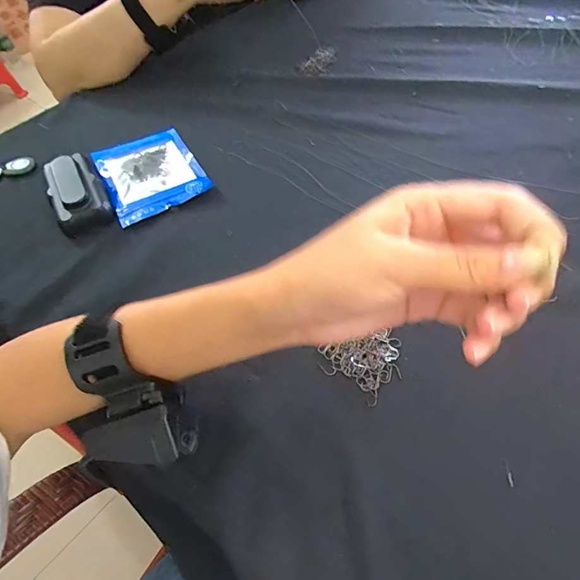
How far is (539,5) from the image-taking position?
62.1 cm

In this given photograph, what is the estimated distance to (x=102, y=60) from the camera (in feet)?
1.95

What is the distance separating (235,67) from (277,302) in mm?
668

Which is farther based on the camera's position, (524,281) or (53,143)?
(53,143)

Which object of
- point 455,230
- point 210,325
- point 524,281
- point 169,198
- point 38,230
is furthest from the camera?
point 38,230

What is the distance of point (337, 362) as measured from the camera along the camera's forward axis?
28.4 cm

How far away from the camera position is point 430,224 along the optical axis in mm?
165

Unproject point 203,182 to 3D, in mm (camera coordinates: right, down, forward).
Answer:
(-91, -113, 405)

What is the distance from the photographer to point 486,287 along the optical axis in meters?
0.14

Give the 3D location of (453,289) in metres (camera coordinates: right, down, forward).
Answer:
(0.063, 0.000, 0.149)

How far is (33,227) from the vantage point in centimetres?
59.8

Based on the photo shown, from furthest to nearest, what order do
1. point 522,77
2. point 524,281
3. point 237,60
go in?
1. point 237,60
2. point 522,77
3. point 524,281

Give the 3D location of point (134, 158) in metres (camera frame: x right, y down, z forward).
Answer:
(-0.182, -0.154, 0.453)

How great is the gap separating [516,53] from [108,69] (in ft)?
2.00

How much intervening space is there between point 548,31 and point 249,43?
1.525 feet

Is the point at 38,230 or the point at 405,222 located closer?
the point at 405,222

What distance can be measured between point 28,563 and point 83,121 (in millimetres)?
959

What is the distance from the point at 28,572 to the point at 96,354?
3.356 feet

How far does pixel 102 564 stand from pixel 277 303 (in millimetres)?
1133

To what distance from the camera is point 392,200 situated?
167mm

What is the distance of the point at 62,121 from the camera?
54.5 cm

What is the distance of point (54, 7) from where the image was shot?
1.993ft

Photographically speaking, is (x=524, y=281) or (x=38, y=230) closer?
(x=524, y=281)
